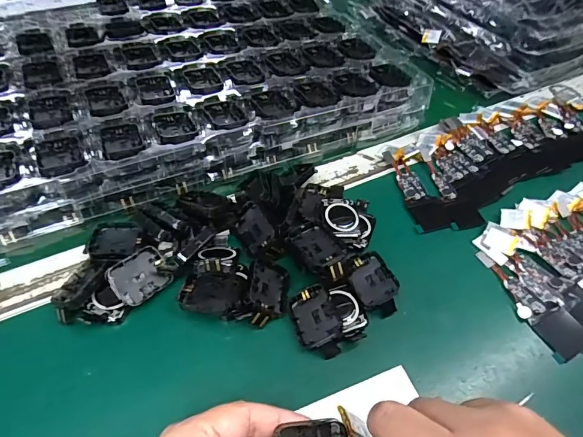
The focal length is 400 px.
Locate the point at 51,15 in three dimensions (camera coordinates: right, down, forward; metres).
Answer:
(-0.286, -0.243, 0.482)

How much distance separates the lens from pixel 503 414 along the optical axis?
0.171m

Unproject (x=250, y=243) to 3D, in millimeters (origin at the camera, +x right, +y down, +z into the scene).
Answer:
(-34, 21, 332)

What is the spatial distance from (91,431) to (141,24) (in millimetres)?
429

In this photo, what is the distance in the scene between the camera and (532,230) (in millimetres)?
359

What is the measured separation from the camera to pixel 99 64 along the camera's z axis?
1.345 feet

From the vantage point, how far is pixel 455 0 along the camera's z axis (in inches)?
20.58

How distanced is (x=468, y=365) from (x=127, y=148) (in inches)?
12.16

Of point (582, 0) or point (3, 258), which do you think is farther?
point (582, 0)

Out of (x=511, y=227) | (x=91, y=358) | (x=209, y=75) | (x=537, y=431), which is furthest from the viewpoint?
(x=209, y=75)

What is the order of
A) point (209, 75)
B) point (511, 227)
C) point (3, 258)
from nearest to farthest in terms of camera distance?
point (3, 258), point (511, 227), point (209, 75)

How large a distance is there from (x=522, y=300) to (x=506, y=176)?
141 mm

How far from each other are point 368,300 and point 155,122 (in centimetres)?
23.7

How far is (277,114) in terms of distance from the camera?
37.1 cm

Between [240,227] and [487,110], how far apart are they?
1.094 ft

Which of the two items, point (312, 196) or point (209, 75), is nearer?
point (312, 196)

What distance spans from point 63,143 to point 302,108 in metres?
0.208

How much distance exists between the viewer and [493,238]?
345 mm

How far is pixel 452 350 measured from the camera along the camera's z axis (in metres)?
0.291

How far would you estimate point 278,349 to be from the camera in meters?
0.280

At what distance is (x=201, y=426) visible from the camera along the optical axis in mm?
198

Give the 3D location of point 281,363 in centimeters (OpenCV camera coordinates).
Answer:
(-0.7, 10.0, 27.5)

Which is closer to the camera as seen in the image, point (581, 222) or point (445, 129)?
point (581, 222)
